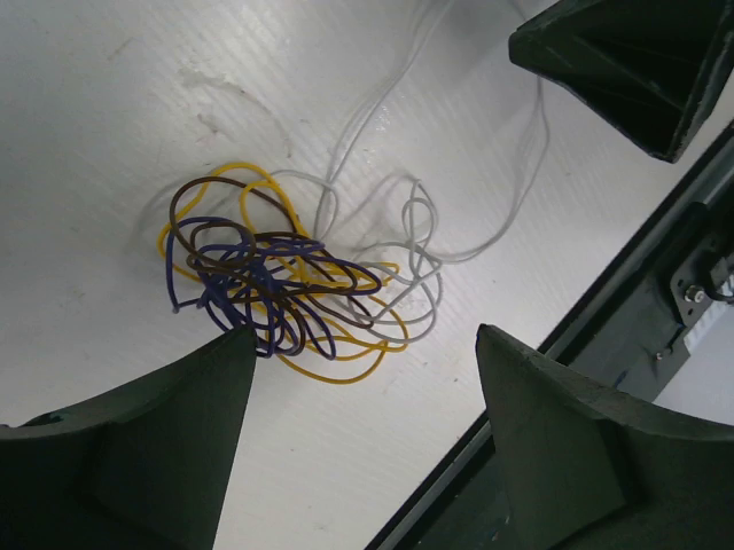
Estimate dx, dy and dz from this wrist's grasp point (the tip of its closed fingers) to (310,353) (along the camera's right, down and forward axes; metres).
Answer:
(-0.027, 0.017, 0.065)

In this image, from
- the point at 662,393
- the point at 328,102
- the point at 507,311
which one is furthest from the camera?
the point at 662,393

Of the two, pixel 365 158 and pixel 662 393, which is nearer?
pixel 365 158

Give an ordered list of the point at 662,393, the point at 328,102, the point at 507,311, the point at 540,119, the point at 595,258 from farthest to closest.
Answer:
the point at 662,393 → the point at 595,258 → the point at 507,311 → the point at 540,119 → the point at 328,102

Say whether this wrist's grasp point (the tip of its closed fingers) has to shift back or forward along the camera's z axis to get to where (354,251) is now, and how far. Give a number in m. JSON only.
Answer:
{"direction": "forward", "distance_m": 0.057}

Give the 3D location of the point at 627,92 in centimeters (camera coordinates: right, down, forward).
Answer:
(9.1, -6.7, 15.6)

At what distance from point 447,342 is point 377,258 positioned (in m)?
0.073

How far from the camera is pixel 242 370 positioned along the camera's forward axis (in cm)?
13.4

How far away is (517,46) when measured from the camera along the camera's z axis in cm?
17.5

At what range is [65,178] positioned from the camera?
0.481 ft

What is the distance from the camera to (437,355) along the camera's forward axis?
10.03 inches

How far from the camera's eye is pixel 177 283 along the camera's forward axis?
0.574ft

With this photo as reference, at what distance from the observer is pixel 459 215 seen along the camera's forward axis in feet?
0.745

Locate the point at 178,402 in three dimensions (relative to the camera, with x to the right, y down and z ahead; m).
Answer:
(-0.038, 0.024, 0.090)

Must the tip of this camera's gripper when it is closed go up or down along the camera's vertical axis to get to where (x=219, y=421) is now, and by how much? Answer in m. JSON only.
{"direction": "down", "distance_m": 0.018}

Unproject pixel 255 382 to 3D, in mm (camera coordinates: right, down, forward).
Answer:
(-53, 46, 206)

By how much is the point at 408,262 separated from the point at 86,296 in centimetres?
13.7

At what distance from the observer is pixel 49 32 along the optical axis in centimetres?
13.3

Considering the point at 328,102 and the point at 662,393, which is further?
the point at 662,393

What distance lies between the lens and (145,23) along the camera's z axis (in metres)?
0.142

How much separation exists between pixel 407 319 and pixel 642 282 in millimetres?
197

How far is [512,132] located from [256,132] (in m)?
0.128

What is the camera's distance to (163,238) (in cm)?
16.7

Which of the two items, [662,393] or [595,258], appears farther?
[662,393]

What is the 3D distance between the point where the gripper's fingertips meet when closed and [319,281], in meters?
0.055

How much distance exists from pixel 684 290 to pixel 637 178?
0.115 m
